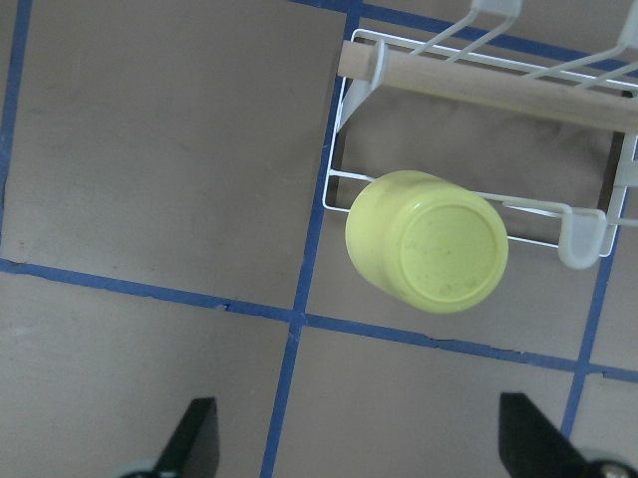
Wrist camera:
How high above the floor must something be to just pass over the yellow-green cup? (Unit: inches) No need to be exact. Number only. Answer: 6
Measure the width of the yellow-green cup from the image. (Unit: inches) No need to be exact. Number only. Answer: 2
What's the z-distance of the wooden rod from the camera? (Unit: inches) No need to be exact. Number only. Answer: 7
